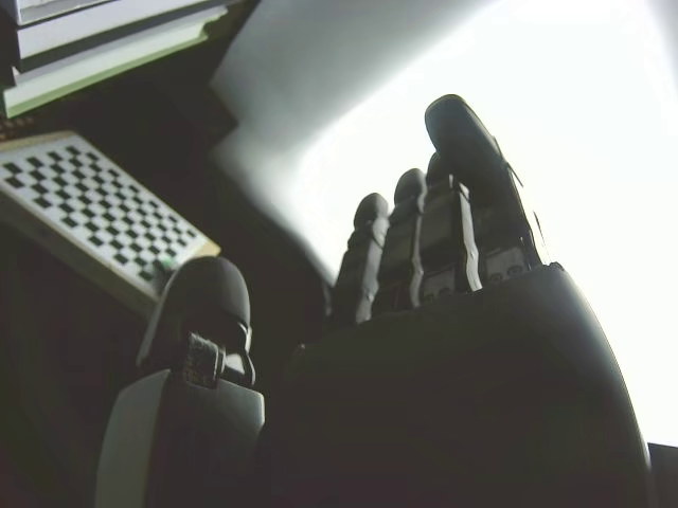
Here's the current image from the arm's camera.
Operator: Can you measure the surface at 248,47 to the surface at 439,30?
(A) 27.2 cm
(B) 40.5 cm
Robot: A
Operator: please estimate depth for the surface at 569,88
(A) 17.1 cm
(B) 35.1 cm
Robot: B
Operator: Please estimate how far the surface at 393,94 lies from the surface at 11,37.
(A) 18.1 cm
(B) 72.6 cm
(C) 36.3 cm
Robot: C
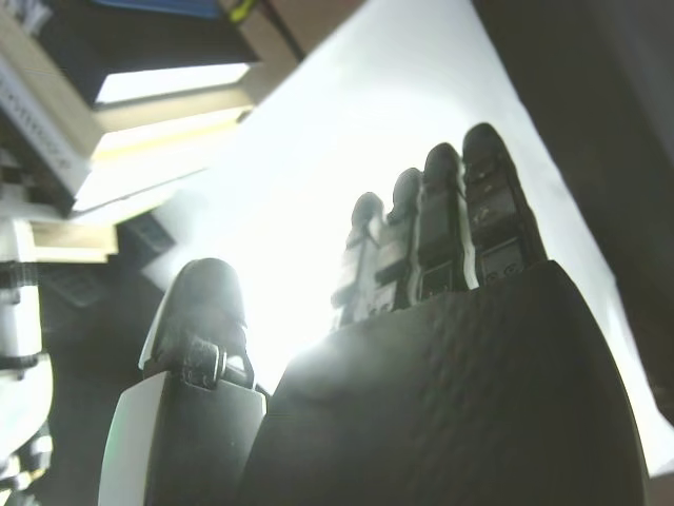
Operator: Can you measure the surface at 356,176 to the surface at 106,25?
(A) 69.4 cm
(B) 35.7 cm
(C) 18.3 cm
Robot: B
Operator: please estimate depth for the surface at 356,176
(A) 116.9 cm
(B) 25.3 cm
(C) 54.4 cm
(D) 11.8 cm
Robot: C
Operator: Please estimate how far the surface at 142,246 lies from the surface at 42,195.
(A) 23.9 cm
(B) 41.0 cm
Robot: B
